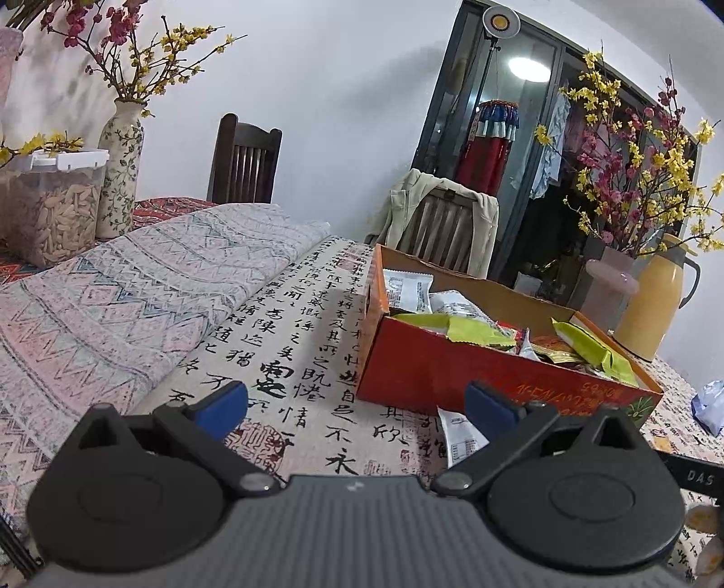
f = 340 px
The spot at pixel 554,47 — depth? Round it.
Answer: roughly 155 centimetres
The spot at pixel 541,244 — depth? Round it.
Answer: roughly 299 centimetres
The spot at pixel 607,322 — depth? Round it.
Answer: roughly 61 centimetres
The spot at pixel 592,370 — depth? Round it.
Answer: roughly 26 centimetres
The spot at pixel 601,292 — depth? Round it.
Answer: roughly 61 centimetres
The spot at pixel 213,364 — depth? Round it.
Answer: roughly 23 centimetres
